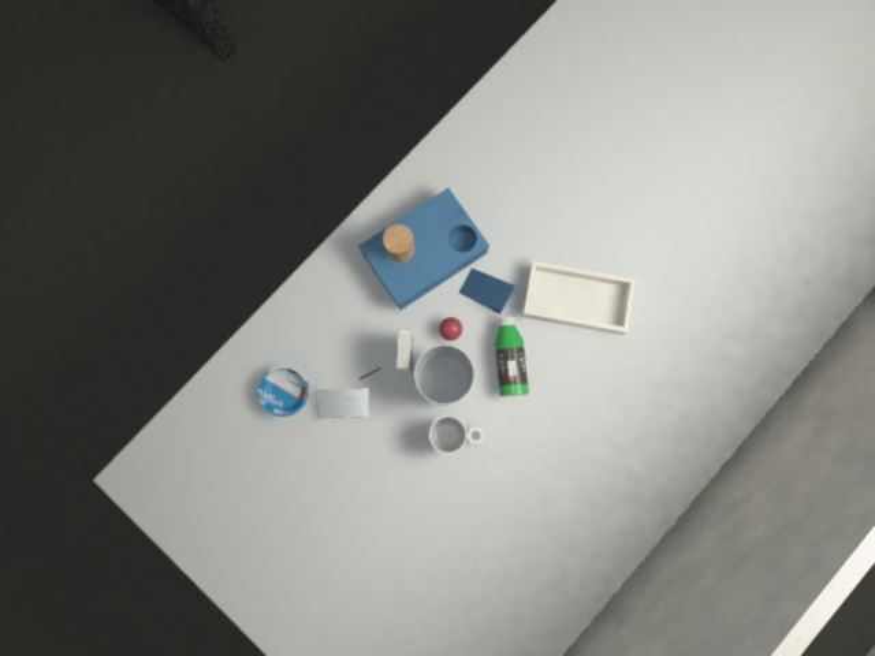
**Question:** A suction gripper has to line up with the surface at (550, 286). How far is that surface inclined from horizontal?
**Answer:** 0 degrees.

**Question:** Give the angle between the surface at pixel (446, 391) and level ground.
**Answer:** 0 degrees.

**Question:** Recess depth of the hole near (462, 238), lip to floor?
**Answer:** 3 cm.

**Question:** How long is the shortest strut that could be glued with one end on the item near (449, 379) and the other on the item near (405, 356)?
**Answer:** 1 cm.

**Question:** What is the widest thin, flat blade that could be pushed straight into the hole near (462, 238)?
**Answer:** 5 cm.

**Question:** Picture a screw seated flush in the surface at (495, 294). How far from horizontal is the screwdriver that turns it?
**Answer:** 69 degrees.

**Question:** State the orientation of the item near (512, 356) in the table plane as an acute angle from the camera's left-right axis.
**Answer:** 85 degrees.

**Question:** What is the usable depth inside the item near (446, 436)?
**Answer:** 7 cm.

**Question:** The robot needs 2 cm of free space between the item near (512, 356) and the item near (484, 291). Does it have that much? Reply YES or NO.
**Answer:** NO.

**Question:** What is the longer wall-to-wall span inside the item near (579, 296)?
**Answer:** 16 cm.

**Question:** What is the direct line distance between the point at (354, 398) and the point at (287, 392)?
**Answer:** 11 cm.

